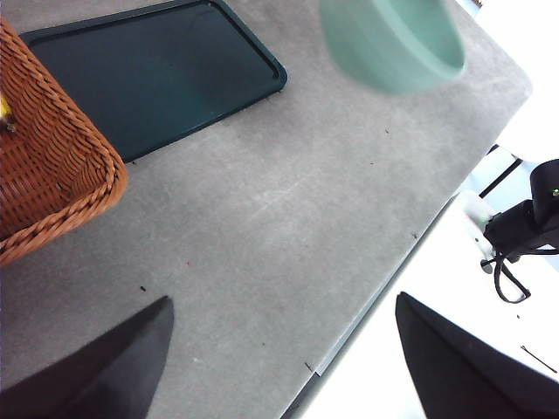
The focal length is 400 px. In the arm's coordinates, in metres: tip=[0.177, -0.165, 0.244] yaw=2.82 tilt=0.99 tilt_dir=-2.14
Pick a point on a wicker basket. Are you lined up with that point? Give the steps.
Wicker basket: pixel (63, 174)
Spot straight below the gripper: (182, 406)
Error right in the picture ≈ -0.122 m
Error up in the picture ≈ 0.158 m
Picture right, in the arm's axes = (cos(yaw), sin(yaw)) = (cos(2.82), sin(2.82)) = (-0.949, 0.316)
Picture up, in the arm's axes = (-sin(yaw), cos(yaw)) = (-0.316, -0.949)
Move = error right · picture right + error up · picture up = -0.122 · (-0.949, 0.316) + 0.158 · (-0.316, -0.949) = (0.066, -0.188) m
Target = tip + move = (0.177, -0.165) + (0.066, -0.188) = (0.243, -0.353) m
Distance to move = √(0.066² + (-0.188)²) = 0.199 m
Lined up (within 0.02 m)? 0.199 ≥ 0.02, so no
